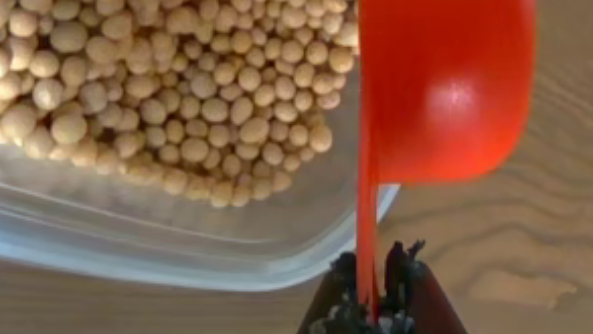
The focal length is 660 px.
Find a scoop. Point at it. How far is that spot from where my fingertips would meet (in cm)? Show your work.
Where the fingertips would meet: pixel (358, 322), depth ≈ 9.5 cm
Scoop: pixel (444, 5), depth ≈ 9.6 cm
Forward = object depth - fingertip depth = 9.6 - 9.5 = 0.1 cm
Right of the fingertips ≈ 1.2 cm
Down from the fingertips ≈ -4.6 cm
Straight-line distance = sqrt(forward^2 + right^2 + down^2) = sqrt(0.1^2 + 1.2^2 + (-4.6)^2) = 4.8 cm
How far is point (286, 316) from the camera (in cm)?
26.9
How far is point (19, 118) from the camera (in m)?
0.138
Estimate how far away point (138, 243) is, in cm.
13.7
